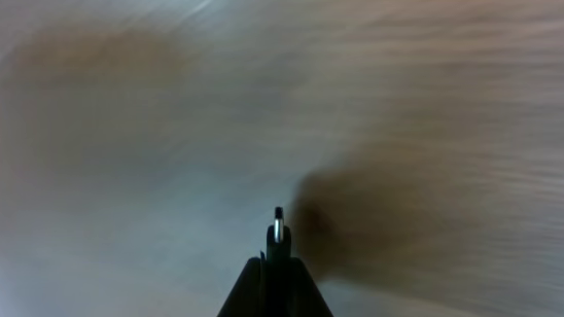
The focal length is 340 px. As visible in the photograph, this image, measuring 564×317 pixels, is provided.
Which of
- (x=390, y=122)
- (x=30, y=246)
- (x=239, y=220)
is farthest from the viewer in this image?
(x=30, y=246)

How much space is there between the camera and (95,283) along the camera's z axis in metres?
0.157

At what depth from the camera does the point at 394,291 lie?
91 millimetres

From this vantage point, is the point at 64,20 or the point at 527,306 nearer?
the point at 527,306

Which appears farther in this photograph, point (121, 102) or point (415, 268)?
point (121, 102)

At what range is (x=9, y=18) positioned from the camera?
0.121 meters

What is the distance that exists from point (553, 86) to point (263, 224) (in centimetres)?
7.7

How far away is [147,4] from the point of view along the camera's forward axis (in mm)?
94

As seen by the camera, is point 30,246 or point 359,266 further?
point 30,246

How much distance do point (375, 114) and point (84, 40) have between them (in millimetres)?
97

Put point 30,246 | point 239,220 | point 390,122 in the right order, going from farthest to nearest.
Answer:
point 30,246
point 239,220
point 390,122

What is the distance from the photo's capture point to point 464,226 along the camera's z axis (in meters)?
0.077

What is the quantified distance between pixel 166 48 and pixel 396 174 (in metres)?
0.073

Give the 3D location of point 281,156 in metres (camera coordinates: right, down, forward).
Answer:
(0.000, 0.000, 0.092)

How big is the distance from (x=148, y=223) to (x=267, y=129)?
0.066 meters

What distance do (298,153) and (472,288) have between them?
0.176 ft

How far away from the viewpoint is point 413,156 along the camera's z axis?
3.04 inches

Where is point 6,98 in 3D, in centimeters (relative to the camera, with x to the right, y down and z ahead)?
(-11.8, -2.6, 13.9)

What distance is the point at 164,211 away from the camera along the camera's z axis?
0.119 metres

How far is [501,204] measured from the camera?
0.073 metres

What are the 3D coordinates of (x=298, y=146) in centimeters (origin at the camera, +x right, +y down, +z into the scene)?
(0.4, -0.3, 8.8)

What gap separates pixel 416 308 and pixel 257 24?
0.085 meters

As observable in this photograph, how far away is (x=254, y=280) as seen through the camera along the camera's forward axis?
0.077m
